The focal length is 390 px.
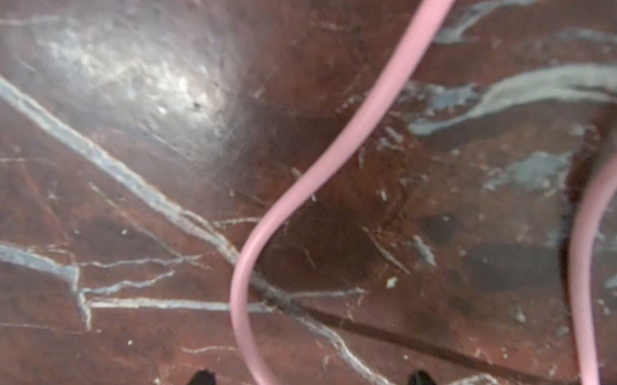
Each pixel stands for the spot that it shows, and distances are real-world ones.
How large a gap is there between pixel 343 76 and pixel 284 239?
0.131ft

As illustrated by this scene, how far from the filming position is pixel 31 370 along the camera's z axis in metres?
0.129

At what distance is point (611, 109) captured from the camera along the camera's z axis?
0.074 meters

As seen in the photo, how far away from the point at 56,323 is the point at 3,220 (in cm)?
3.5

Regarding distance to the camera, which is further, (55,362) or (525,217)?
(55,362)

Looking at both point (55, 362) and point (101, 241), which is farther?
point (55, 362)

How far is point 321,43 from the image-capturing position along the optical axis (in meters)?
0.071

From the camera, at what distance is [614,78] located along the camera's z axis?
71mm

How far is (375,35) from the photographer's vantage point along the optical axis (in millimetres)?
69

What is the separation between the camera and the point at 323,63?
7.3cm

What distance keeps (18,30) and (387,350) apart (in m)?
0.112

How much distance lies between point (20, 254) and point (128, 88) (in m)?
0.058

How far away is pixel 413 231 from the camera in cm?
9.2

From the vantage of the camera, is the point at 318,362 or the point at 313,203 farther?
the point at 318,362

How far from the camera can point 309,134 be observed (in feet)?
0.263

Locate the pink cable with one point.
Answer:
(239, 297)

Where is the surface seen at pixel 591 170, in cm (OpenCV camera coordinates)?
(5.9, -0.4, 8.1)

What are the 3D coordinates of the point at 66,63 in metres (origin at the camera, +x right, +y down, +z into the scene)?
(-0.047, -0.024, 0.075)
